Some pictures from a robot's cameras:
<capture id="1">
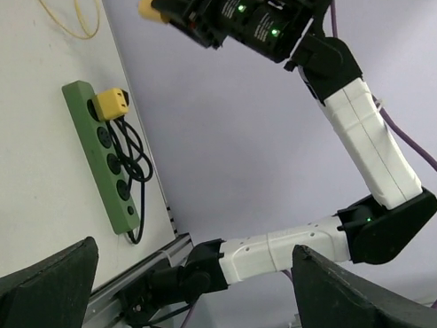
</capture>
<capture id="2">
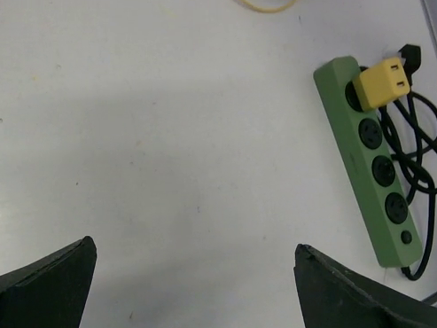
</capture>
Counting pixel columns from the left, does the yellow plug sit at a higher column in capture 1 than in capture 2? No
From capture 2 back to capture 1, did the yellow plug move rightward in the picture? No
